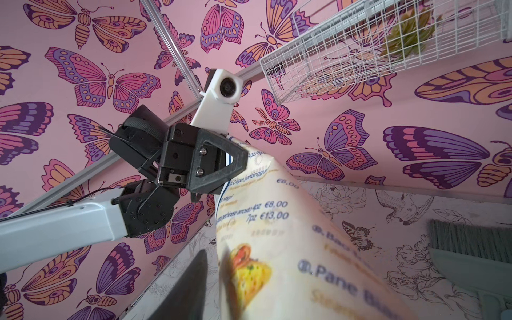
1. Work out how far left or right the brush at pixel (456, 259) is from the claw. I need it in centimeters. Tell me briefly.
Close to 34.2 cm to the right.
2. If we only count the gripper's forward direction, how far is the brush at pixel (456, 259) from the fingertips, in centimeters? Tell me briefly.
About 13.9 cm.
